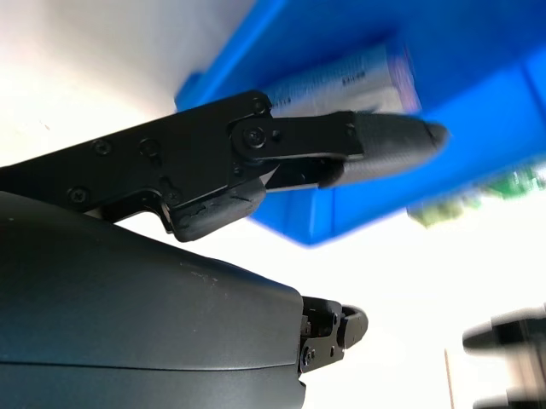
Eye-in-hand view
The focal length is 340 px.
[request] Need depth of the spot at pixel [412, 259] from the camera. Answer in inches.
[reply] Roughly 16.2 inches.
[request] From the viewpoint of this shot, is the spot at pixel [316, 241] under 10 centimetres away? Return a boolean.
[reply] False
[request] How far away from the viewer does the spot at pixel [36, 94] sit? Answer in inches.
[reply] Roughly 11.2 inches.
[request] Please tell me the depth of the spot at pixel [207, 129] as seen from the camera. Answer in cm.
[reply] Roughly 8.5 centimetres.
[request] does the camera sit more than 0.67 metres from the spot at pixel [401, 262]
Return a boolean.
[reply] False
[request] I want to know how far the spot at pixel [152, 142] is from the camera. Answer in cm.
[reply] Roughly 7.9 centimetres.
